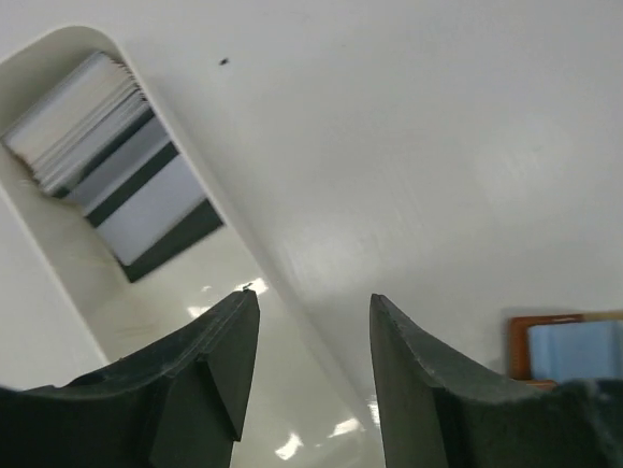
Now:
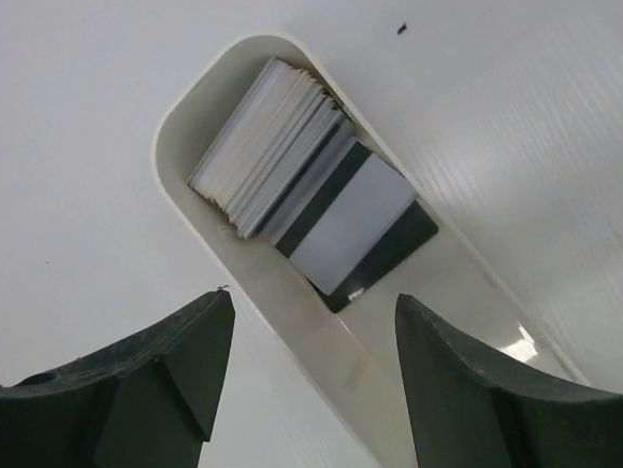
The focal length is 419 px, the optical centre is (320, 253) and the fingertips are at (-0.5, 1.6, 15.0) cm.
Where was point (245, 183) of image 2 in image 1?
[55, 146]
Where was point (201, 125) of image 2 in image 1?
[23, 91]
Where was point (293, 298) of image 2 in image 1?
[94, 266]
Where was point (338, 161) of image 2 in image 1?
[152, 154]
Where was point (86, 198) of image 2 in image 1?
out of view
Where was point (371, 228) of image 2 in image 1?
[169, 214]
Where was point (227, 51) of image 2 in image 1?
[55, 31]
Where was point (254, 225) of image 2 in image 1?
[56, 183]
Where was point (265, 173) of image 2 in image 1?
[75, 141]
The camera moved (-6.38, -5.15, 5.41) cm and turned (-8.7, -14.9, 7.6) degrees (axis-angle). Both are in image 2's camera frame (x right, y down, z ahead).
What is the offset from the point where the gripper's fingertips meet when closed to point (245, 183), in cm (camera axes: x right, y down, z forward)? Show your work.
In image 1: (55, 146)
Lens distortion: small
Corrected for the turn = (55, 146) rotated by (8.7, 14.9, -7.6) degrees = (167, 120)
Disparity in x = 167 − 245 = -78 px
Pixels from centre = 167 − 320 = -153 px
Depth = (focal length × move right − pixels from centre × move ahead) ÷ disparity = (419 × (-6.38) − (-153) × 5.41) ÷ (-78) = (-2673.22 − (-827.73)) ÷ (-78) = -1845.49 ÷ (-78) = 23.7 cm
Right of the camera = (x − centre x) × depth ÷ focal length = (245 − 320) × 23.7 ÷ 419 = -4.2 cm
Down from the camera = (y − centre y) × depth ÷ focal length = (183 − 253) × 23.7 ÷ 419 = -4.0 cm
From the fingertips = (right, down, depth) − fingertips = (-4.2, -4.0, 23.7) − (-0.5, 1.6, 15.0) = (-3.7, -5.6, 8.7) cm
Is that point where the fingertips would close? no
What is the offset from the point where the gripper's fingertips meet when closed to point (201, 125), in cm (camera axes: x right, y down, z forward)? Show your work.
In image 1: (23, 91)
Lens distortion: small
Corrected for the turn = (23, 91) rotated by (8.7, 14.9, -7.6) degrees = (131, 74)
Disparity in x = 131 − 201 = -70 px
Pixels from centre = 131 − 320 = -189 px
Depth = (focal length × move right − pixels from centre × move ahead) ÷ disparity = (419 × (-6.38) − (-189) × 5.41) ÷ (-70) = (-2673.22 − (-1022.49)) ÷ (-70) = -1650.73 ÷ (-70) = 23.6 cm
Right of the camera = (x − centre x) × depth ÷ focal length = (201 − 320) × 23.6 ÷ 419 = -6.7 cm
Down from the camera = (y − centre y) × depth ÷ focal length = (125 − 253) × 23.6 ÷ 419 = -7.2 cm
From the fingertips = (right, down, depth) − fingertips = (-6.7, -7.2, 23.6) − (-0.5, 1.6, 15.0) = (-6.2, -8.8, 8.6) cm
Is that point where the fingertips would close? no
